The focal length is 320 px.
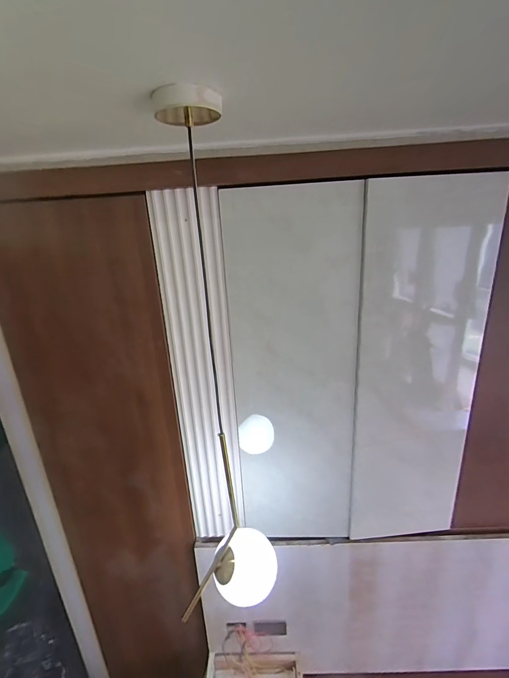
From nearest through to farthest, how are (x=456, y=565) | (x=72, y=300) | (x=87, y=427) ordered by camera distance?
1. (x=72, y=300)
2. (x=87, y=427)
3. (x=456, y=565)

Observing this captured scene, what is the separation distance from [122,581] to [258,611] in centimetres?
51.7

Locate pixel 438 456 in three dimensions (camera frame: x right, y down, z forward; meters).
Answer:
(0.598, 0.382, 1.038)

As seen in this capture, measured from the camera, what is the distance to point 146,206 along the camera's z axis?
770 millimetres

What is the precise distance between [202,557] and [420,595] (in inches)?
34.22

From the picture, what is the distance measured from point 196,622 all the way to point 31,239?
1403 mm

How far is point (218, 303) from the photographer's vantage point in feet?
2.769

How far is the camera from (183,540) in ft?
3.632

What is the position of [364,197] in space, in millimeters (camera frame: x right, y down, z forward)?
(252, -323, 731)

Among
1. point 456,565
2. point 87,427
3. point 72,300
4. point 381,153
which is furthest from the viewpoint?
point 456,565

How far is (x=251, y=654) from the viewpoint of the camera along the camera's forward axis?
115.6 cm

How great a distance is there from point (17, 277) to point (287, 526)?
109.6 cm

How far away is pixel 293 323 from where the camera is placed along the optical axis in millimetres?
855

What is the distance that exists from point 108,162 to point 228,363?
1.893 feet

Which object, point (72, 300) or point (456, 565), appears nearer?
point (72, 300)

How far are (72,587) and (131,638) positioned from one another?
1.070 feet

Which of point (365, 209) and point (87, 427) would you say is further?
point (87, 427)

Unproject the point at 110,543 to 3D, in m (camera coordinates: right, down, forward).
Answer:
(-0.509, 0.721, 1.128)

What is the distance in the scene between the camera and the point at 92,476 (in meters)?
1.035

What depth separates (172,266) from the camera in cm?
81.4

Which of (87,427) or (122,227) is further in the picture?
(87,427)

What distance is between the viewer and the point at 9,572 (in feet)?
3.515

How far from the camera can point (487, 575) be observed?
46.60 inches
